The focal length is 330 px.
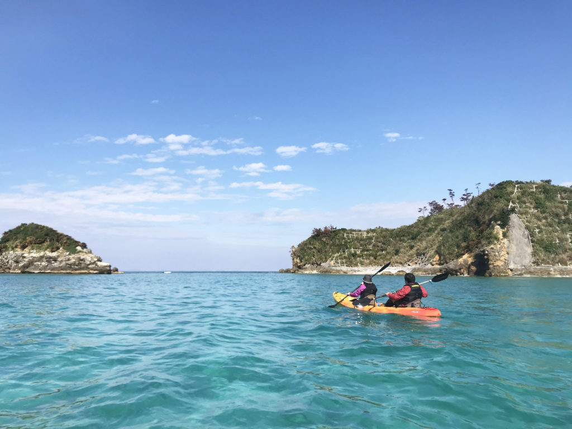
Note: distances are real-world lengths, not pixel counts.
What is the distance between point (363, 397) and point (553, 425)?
2654 millimetres

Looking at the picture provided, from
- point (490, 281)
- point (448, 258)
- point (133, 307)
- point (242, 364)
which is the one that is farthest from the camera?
point (448, 258)

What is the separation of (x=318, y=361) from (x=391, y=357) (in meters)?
1.86

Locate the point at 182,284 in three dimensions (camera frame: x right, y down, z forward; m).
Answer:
(-11.86, 8.07, 38.44)

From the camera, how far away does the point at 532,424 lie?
4.76 meters

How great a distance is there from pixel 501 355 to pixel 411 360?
7.89ft

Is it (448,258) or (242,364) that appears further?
(448,258)

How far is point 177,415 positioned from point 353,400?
281 centimetres

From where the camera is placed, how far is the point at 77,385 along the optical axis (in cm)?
623

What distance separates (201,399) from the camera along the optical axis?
18.6ft

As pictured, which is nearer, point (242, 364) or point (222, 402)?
point (222, 402)

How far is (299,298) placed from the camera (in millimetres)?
22359

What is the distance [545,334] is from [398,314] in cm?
531

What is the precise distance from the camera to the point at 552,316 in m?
13.8

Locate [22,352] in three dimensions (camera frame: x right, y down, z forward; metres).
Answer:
(-6.59, 3.46, 8.36)

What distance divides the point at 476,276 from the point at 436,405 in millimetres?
55637

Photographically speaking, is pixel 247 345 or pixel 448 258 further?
pixel 448 258

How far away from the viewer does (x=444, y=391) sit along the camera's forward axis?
19.6 ft

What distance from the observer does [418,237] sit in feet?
238

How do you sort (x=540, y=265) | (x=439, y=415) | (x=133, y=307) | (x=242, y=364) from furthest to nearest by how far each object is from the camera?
1. (x=540, y=265)
2. (x=133, y=307)
3. (x=242, y=364)
4. (x=439, y=415)

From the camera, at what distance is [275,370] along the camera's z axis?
715 centimetres

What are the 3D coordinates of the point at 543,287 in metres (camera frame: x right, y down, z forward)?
(22.40, 6.34, 29.02)

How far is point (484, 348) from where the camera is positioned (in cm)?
891
